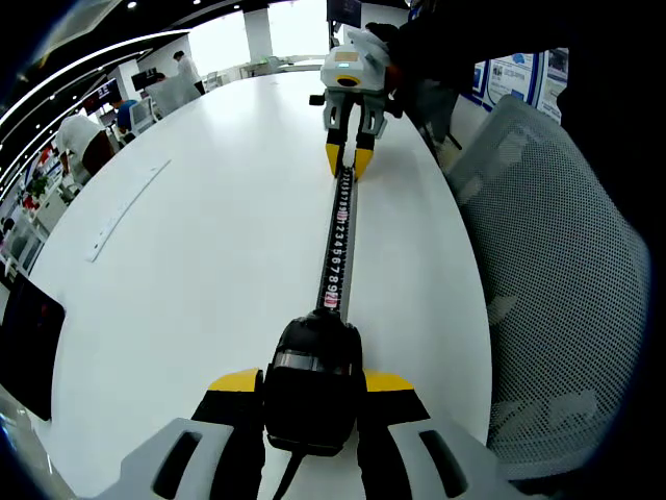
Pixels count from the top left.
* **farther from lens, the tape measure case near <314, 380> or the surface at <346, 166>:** surface at <346, 166>
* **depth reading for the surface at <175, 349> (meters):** 0.171
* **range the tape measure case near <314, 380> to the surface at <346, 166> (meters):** 0.312
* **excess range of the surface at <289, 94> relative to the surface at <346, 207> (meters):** 0.390
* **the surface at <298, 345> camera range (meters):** 0.098
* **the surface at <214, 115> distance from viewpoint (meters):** 0.579
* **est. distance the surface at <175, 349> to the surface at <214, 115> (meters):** 0.760
